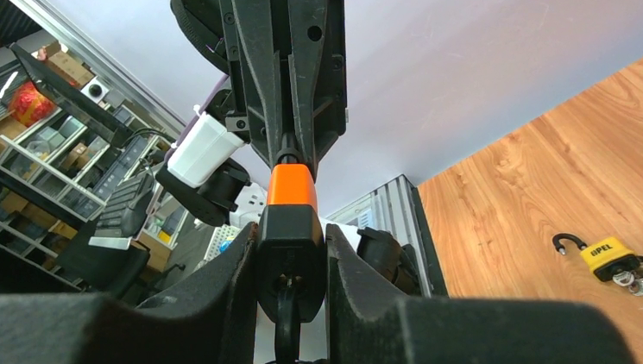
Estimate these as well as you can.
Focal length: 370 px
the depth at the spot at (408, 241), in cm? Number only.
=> 71.2
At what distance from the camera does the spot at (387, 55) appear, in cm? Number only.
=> 69.7
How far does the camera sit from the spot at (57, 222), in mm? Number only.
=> 4063
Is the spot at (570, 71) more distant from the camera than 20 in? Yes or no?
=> yes
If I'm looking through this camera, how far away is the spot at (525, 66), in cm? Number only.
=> 69.5
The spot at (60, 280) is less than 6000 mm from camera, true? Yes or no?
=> yes
